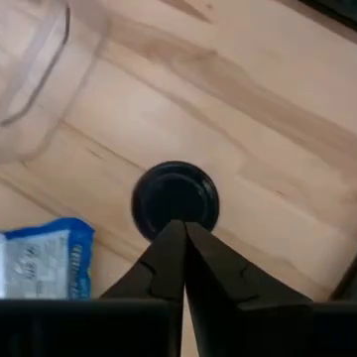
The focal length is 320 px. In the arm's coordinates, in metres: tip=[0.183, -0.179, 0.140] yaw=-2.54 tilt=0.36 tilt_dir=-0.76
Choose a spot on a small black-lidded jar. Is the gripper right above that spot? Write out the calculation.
Small black-lidded jar: at (174, 196)
Going straight down, the gripper lands at: (182, 201)
Error right in the picture ≈ -0.004 m
Error up in the picture ≈ 0.010 m
Picture right, in the arm's axes = (cos(yaw), sin(yaw)) = (cos(-2.54), sin(-2.54)) = (-0.824, -0.566)
Picture up, in the arm's axes = (-sin(yaw), cos(yaw)) = (0.566, -0.824)
Move = error right × picture right + error up × picture up = -0.004 × (-0.824, -0.566) + 0.010 × (0.566, -0.824) = (0.009, -0.006) m
New position = tip + move = (0.183, -0.179) + (0.009, -0.006) = (0.192, -0.185) m
Length of the move = √(0.009² + (-0.006)²) = 0.011 m
Lined up (within 0.02 m)? 0.011 < 0.02, so yes
